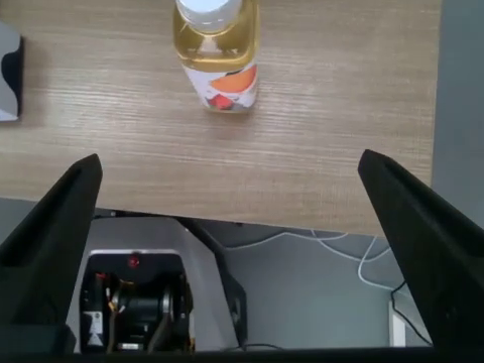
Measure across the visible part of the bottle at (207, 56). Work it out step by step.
Physical size ~ 5.5 cm
Opposite edges: (178, 56), (254, 56)
Size in the image = 254 - 178 = 76 px
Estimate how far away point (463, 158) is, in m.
1.003
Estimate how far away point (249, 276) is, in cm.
108.6
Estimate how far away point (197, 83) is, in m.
0.281
